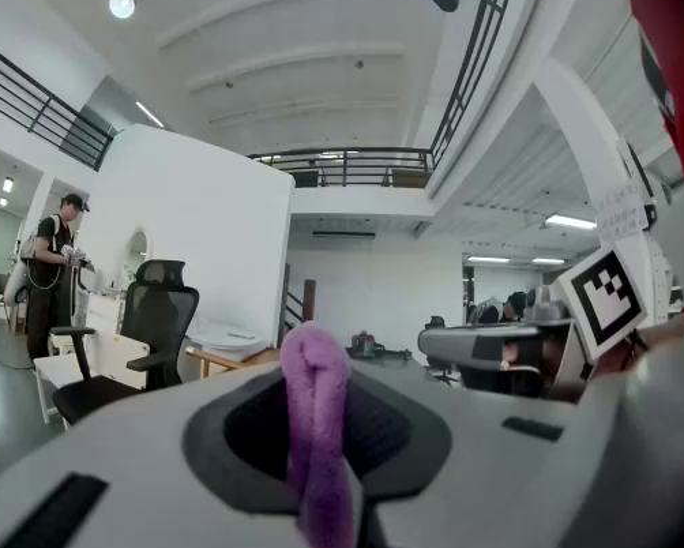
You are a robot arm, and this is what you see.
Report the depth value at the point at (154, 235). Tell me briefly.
Approximately 1.44 m.

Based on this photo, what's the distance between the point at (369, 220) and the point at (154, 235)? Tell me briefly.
Around 3.09 m, point to point.

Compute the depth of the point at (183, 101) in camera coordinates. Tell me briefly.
Approximately 3.08 m.

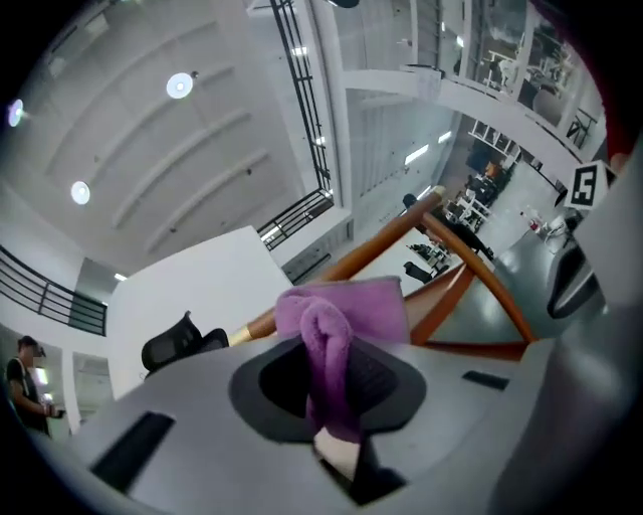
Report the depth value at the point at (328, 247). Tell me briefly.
Approximately 3.63 m.

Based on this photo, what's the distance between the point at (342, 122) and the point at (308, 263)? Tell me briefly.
Around 2.75 m, point to point.

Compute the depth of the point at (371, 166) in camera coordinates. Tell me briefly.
Approximately 2.62 m.

